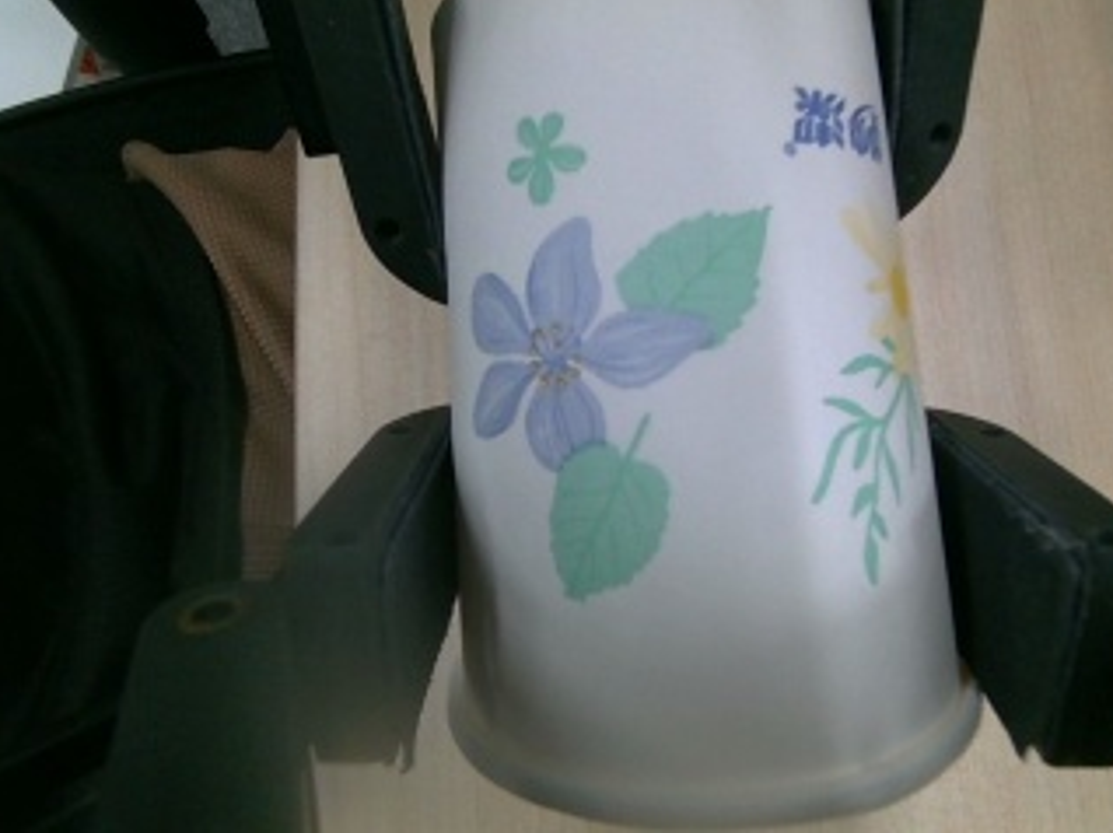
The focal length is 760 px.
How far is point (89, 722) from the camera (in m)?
0.19
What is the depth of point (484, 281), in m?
0.07
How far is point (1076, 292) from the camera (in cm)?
15.3
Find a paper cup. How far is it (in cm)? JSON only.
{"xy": [708, 680], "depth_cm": 5.9}
